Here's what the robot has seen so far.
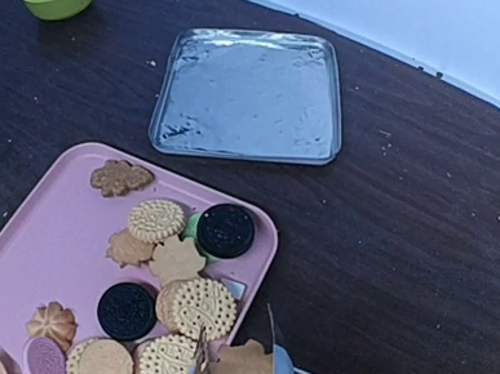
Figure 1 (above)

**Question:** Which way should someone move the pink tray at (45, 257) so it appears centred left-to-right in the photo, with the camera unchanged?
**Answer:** right

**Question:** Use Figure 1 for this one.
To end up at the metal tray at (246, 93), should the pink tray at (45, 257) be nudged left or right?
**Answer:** right

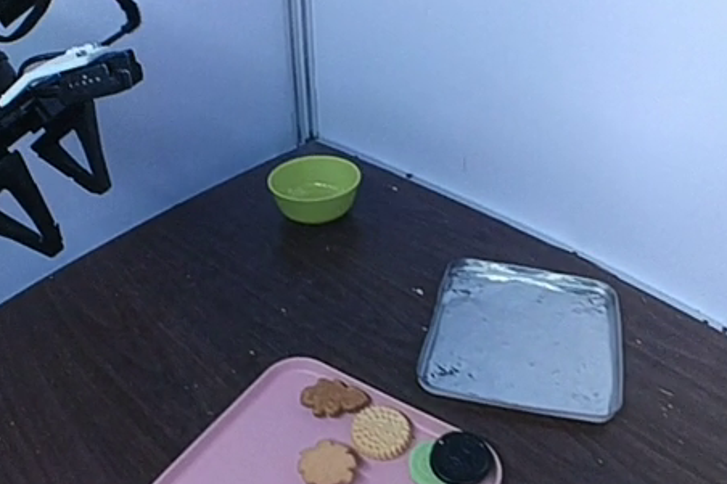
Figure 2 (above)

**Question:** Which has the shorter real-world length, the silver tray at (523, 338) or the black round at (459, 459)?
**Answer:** the black round

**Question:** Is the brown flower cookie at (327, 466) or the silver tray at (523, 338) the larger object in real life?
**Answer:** the silver tray

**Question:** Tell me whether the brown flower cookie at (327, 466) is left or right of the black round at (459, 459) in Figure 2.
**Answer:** left

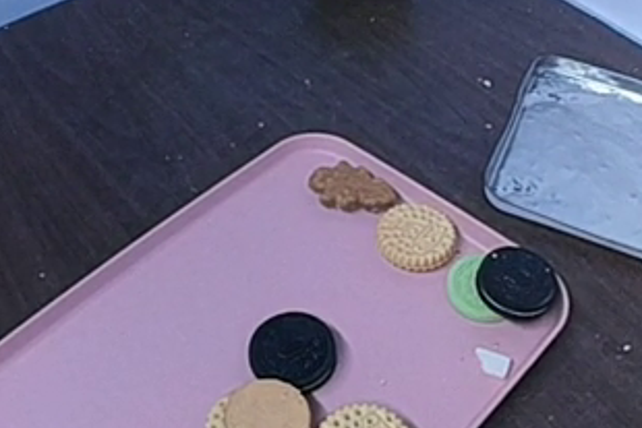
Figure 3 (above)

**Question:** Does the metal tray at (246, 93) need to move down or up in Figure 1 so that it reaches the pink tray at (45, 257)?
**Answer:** down

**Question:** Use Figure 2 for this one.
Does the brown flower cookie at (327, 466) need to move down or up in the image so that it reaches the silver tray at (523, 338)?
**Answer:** up

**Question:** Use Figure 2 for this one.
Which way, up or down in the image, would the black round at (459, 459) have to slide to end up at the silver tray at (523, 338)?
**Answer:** up

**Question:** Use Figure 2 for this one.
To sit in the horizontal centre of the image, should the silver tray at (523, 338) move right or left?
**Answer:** left

